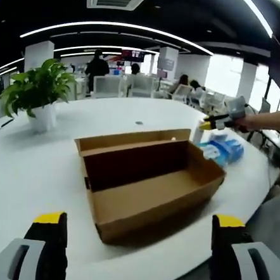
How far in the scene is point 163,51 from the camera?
496.5 centimetres

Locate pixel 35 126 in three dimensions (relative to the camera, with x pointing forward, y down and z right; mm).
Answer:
(480, -76, -475)

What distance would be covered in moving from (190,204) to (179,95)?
303.0 centimetres

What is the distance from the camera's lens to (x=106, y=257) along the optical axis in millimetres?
158

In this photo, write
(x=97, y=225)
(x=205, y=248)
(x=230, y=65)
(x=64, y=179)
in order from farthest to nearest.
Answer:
(x=230, y=65) > (x=64, y=179) > (x=205, y=248) > (x=97, y=225)

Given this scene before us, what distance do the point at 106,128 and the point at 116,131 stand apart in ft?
0.174

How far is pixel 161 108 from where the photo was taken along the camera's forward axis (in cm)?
97.1

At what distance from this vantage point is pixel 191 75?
16.817ft

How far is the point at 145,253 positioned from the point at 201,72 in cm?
599.6

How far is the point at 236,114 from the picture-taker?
35.8 cm

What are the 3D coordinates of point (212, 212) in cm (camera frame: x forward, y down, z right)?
(26.2, 17.4, 18.1)

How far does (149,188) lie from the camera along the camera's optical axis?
31.5 centimetres

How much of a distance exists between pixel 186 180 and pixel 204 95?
3.766m

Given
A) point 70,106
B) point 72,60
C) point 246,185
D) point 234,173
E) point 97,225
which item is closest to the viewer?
point 97,225

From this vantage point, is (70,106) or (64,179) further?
(70,106)

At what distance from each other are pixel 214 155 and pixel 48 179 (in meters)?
0.533

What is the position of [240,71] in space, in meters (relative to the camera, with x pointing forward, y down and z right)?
(3.207, -2.468, 3.396)

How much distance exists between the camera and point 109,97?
213.1 centimetres

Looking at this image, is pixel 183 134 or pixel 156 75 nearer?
pixel 183 134

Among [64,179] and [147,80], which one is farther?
[147,80]

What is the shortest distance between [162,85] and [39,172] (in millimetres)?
3882

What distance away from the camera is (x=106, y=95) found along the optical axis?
2.096m

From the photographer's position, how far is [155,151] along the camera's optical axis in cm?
33.8
